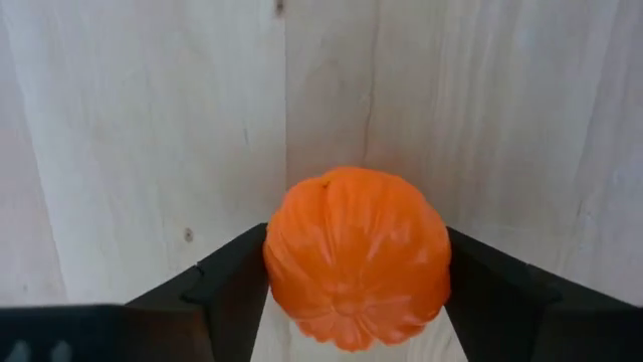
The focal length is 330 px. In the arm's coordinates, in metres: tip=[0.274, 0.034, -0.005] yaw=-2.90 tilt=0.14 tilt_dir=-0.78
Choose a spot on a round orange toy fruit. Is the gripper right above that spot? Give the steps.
Round orange toy fruit: at (358, 247)
Where the gripper would land: (354, 241)
Offset right in the image ≈ 0.001 m
Offset up in the image ≈ 0.012 m
Image right, in the arm's axes = (cos(yaw), sin(yaw)) = (cos(-2.90), sin(-2.90)) = (-0.971, -0.239)
Image up, in the arm's axes = (-sin(yaw), cos(yaw)) = (0.239, -0.971)
Move = offset right * image right + offset up * image up = 0.001 * (-0.971, -0.239) + 0.012 * (0.239, -0.971) = (0.002, -0.012) m
New position = tip + move = (0.274, 0.034) + (0.002, -0.012) = (0.276, 0.022) m
Length of the move = sqrt(0.002^2 + (-0.012)^2) = 0.012 m
Lined up (within 0.02 m)? 0.012 < 0.02, so yes
